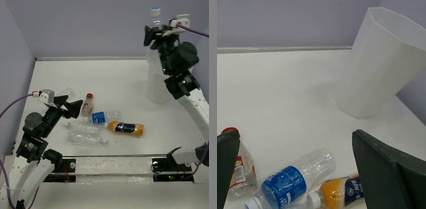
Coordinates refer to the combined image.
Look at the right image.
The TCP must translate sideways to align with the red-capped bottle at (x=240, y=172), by 114 millimeters left.
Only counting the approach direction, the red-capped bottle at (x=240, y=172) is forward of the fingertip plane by 69 millimeters.
